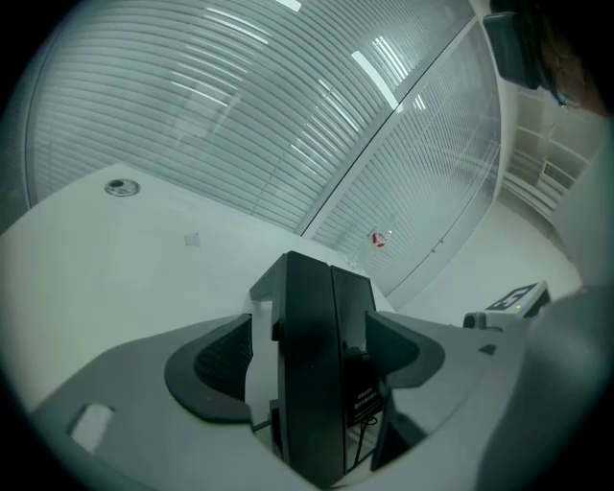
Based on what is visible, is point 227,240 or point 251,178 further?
point 251,178

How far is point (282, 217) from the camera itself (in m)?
0.41

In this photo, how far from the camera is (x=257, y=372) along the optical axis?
0.12 metres

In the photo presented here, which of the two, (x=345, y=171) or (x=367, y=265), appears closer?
(x=345, y=171)

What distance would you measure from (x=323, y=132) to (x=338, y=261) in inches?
15.23

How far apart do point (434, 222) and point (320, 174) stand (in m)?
0.85

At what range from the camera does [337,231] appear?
0.52 m

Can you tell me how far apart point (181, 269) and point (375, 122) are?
53.1 centimetres

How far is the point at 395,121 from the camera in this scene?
0.961 feet

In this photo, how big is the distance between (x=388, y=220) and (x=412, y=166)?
25.1 cm

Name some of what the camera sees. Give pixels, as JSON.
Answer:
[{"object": "round grommet", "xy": [121, 187]}, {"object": "telephone", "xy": [322, 374]}]

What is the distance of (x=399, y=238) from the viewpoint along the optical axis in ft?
2.30

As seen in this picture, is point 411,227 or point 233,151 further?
point 411,227

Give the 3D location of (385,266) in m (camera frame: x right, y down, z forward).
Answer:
(0.479, 0.131, 0.834)

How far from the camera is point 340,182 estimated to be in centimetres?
37.3

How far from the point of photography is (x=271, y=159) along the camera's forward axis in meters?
0.31

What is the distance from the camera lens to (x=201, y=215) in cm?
24.2

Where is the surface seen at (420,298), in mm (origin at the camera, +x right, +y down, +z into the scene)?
(1341, 641, 1414)
